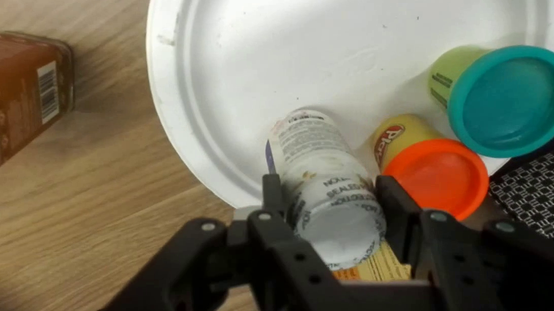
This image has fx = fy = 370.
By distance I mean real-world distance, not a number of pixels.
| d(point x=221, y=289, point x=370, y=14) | 15.8 centimeters |
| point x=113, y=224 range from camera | 26.6 centimeters |
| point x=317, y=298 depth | 8.2 centimeters |
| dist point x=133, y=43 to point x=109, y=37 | 1.3 centimeters |
